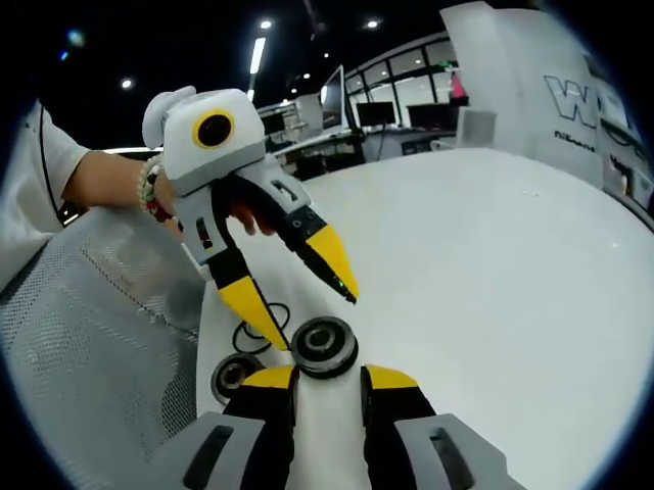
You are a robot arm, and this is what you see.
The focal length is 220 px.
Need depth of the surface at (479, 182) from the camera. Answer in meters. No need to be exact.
Approx. 0.36 m.
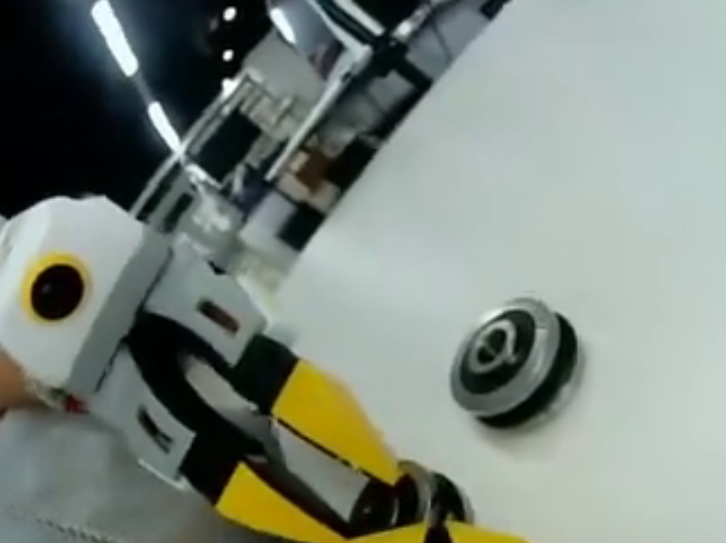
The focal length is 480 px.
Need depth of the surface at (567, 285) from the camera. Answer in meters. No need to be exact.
Approx. 0.16 m.
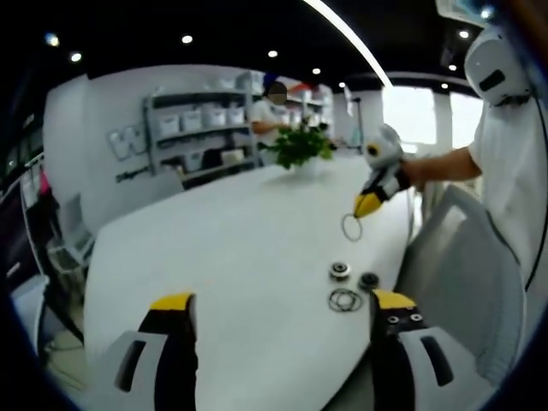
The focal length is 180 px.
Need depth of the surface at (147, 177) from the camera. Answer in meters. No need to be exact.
Approx. 2.08 m.
